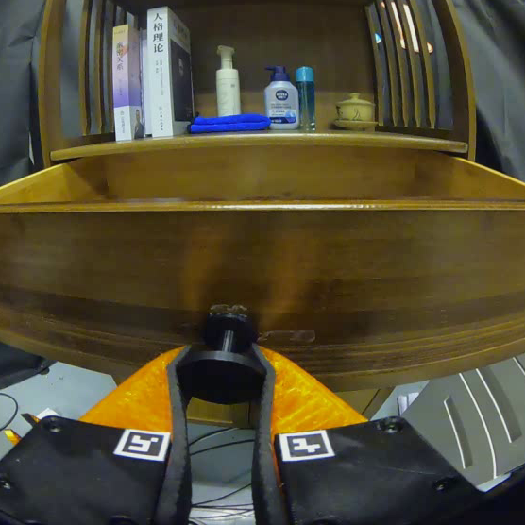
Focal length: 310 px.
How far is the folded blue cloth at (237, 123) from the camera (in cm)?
50.0
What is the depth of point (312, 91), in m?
0.498
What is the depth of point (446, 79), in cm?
77.1
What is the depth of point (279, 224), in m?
0.123
